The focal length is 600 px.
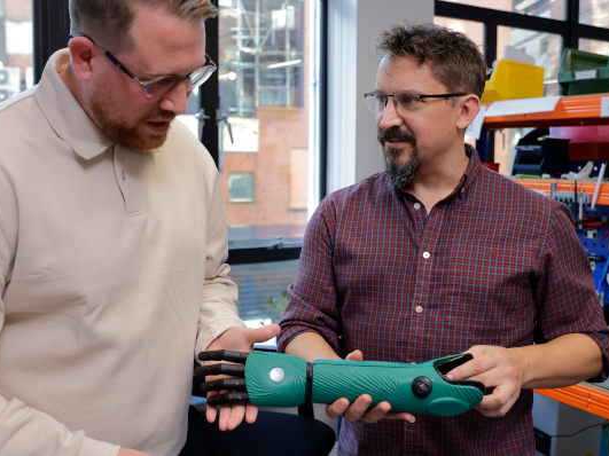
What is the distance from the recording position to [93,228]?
93 centimetres

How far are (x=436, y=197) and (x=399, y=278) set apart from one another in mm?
207

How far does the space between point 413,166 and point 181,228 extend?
533 mm

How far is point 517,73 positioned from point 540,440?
1547 millimetres

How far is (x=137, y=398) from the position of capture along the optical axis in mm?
992

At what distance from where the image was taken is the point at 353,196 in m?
1.39

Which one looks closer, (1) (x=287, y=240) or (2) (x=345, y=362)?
(2) (x=345, y=362)

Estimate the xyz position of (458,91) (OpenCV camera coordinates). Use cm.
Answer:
(34, -30, 132)

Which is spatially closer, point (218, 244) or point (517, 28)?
point (218, 244)

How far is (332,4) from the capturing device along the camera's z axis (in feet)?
10.9

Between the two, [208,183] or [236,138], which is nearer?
[208,183]

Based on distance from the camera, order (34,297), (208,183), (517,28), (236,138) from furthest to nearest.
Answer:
1. (517,28)
2. (236,138)
3. (208,183)
4. (34,297)

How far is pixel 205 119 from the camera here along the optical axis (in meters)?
3.02

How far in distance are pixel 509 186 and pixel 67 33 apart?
2.20m

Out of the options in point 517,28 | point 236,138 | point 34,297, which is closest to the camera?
point 34,297

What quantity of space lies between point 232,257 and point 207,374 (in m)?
2.17

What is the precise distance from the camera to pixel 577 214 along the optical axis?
8.59ft

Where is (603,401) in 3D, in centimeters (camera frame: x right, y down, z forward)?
(89, 51, 177)

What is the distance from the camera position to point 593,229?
2.54 m

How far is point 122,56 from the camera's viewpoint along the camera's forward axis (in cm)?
91

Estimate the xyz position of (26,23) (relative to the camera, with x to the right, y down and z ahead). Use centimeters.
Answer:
(-122, -90, 263)

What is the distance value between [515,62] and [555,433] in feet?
5.06

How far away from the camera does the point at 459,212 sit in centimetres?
129
